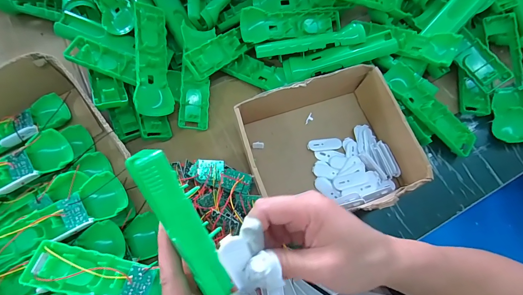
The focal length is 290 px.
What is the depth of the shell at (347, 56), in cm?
42.7
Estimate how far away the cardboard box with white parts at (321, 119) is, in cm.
39.1
